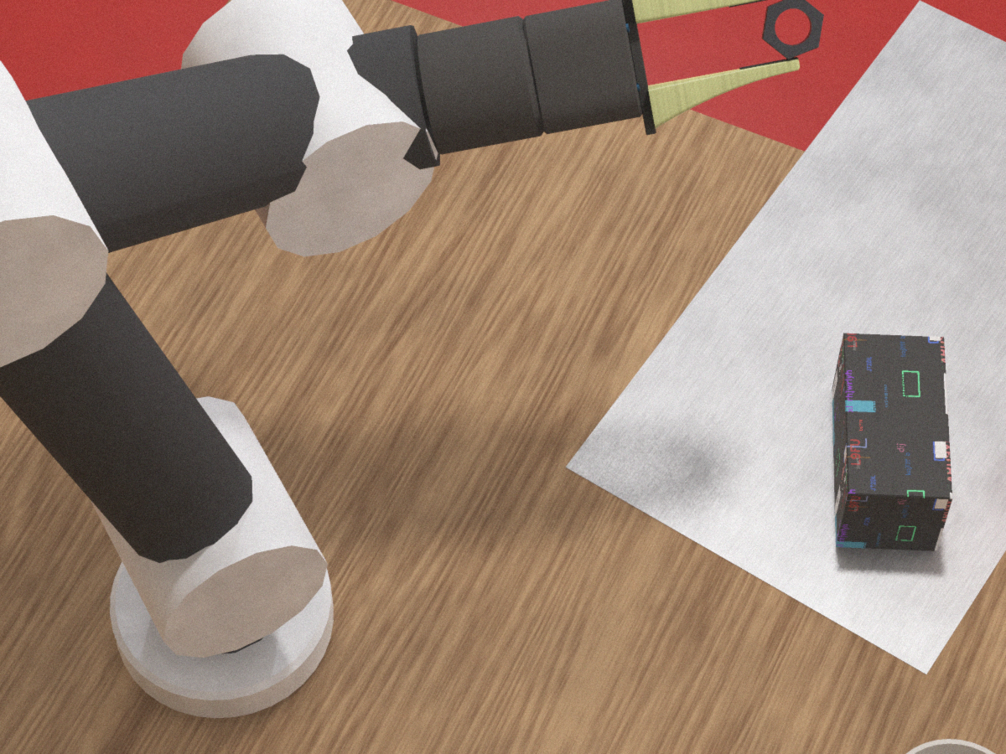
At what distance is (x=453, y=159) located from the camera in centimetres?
187.1

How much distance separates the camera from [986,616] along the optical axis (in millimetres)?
1671

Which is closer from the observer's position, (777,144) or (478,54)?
(478,54)

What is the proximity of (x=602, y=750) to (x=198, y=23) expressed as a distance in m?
1.720

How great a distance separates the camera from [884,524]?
1667 millimetres

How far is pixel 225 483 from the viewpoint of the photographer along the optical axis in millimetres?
1474

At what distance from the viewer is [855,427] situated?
1663mm

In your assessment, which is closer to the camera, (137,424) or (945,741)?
(137,424)

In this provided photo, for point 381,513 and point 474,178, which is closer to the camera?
point 381,513

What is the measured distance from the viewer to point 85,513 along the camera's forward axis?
1.713 meters

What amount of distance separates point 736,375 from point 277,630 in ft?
1.233

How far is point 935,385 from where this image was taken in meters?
1.680

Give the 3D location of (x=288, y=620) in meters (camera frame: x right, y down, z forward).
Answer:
(-0.133, 0.152, 1.580)

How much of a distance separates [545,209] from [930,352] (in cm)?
31.6

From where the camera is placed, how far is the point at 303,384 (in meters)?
1.768

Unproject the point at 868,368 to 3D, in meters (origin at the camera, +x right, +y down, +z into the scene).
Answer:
(0.243, -0.006, 1.687)

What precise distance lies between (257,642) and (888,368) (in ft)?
1.487
